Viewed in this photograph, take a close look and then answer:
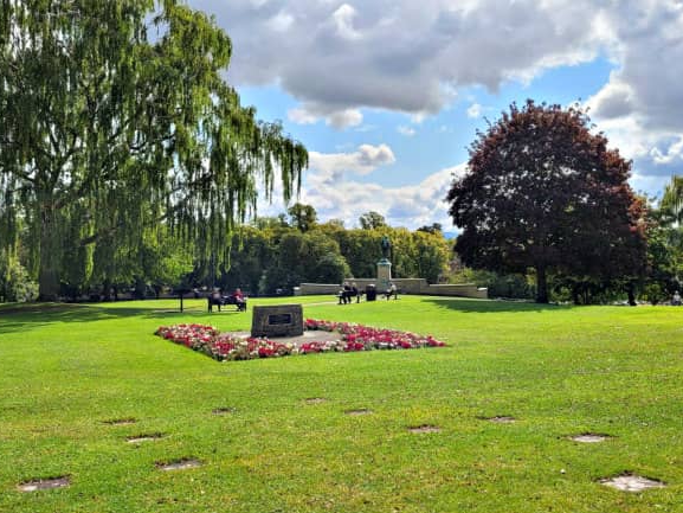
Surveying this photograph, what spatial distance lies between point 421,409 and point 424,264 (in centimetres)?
6433

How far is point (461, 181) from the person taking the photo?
130 ft

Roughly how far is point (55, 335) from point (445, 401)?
46.3ft

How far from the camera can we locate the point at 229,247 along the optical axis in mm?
28880

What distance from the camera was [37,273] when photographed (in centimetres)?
2600

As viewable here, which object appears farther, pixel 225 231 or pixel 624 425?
pixel 225 231

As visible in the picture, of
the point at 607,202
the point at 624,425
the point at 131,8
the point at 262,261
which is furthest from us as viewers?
the point at 262,261

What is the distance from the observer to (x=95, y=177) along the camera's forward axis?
25978mm

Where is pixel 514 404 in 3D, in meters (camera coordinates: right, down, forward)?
(2.28, 1.95, 8.31)

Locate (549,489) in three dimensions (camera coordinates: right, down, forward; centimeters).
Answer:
(168, 188, 508)

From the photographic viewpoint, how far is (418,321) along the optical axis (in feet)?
76.7

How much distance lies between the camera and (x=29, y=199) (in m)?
25.0

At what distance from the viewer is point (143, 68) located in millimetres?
26508

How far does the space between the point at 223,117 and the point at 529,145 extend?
18.7 m

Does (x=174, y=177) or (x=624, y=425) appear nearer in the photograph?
(x=624, y=425)

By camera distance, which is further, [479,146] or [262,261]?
[262,261]

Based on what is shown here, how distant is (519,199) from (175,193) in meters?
19.7

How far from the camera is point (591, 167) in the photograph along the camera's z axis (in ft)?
120

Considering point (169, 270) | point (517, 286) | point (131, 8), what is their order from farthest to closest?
point (517, 286), point (169, 270), point (131, 8)

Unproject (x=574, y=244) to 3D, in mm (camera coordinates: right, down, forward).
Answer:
(13196, -670, 35707)

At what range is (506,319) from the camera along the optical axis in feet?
78.8

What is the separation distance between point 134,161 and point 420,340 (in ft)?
55.5

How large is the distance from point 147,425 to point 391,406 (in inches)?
123
